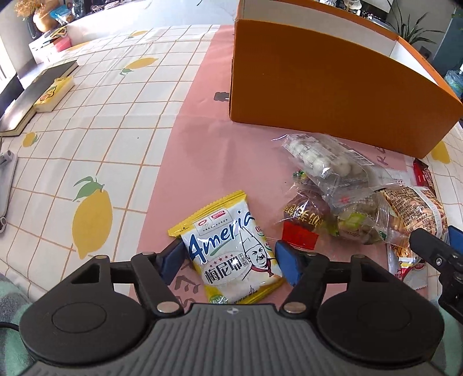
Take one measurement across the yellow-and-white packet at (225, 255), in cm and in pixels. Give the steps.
Physical size ≈ 5.1 cm
Edge pixels: (197, 271), (264, 234)
Apparent size = √((264 - 197)² + (271 - 234)²) = 77 px
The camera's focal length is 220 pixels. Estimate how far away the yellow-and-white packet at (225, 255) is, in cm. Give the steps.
Distance from the camera = focal length · physical size / apparent size = 220 · 5.1 / 77 = 14.6 cm
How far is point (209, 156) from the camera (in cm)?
19.9
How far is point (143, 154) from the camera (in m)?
0.198
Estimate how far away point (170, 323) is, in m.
0.053
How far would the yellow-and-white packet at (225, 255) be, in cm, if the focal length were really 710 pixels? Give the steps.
Distance from the camera = focal length · physical size / apparent size = 710 · 5.1 / 77 = 47.0 cm
